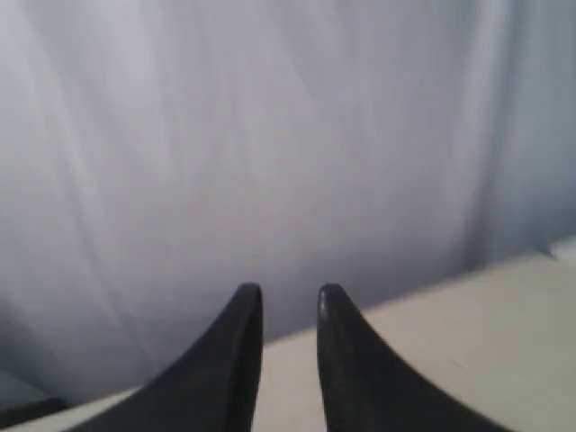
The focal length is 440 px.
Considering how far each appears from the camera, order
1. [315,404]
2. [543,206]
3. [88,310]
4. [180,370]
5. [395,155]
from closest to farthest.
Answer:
[180,370] → [315,404] → [88,310] → [395,155] → [543,206]

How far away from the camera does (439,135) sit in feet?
2.808

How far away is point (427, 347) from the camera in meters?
0.643

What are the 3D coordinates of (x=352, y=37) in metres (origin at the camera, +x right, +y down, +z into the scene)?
(0.109, -0.263, 0.738)

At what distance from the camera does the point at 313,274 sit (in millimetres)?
840

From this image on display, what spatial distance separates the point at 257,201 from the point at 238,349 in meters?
0.681

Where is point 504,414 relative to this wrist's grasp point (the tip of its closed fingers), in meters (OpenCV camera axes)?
(0.254, 0.225, 0.406)

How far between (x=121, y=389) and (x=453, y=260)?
0.703m

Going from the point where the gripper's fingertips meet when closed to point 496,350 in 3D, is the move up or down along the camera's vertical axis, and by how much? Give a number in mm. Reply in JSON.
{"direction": "down", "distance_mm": 185}

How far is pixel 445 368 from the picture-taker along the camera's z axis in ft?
1.972

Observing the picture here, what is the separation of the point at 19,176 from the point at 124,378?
1.260 ft

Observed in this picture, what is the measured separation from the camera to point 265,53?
69.4cm

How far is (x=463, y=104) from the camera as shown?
85.3cm

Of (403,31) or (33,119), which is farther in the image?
(403,31)

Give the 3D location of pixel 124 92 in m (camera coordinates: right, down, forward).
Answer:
(-0.233, -0.150, 0.642)

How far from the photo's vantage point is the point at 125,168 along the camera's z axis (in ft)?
2.217

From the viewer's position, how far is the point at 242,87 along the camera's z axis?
69.7 cm

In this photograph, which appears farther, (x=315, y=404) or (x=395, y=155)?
(x=395, y=155)

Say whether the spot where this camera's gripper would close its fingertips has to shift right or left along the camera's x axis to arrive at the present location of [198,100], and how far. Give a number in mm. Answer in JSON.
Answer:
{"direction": "left", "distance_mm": 137}

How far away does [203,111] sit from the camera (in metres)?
0.686

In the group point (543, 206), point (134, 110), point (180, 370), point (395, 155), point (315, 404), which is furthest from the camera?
point (543, 206)

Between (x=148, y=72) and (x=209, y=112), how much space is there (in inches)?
4.08

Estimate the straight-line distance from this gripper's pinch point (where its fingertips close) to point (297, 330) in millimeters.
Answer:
771

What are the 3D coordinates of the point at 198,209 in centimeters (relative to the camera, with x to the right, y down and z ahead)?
(-14.6, 2.2, 73.0)

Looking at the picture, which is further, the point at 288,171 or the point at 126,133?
the point at 288,171

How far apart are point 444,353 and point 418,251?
0.314 m

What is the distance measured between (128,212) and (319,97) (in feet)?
1.195
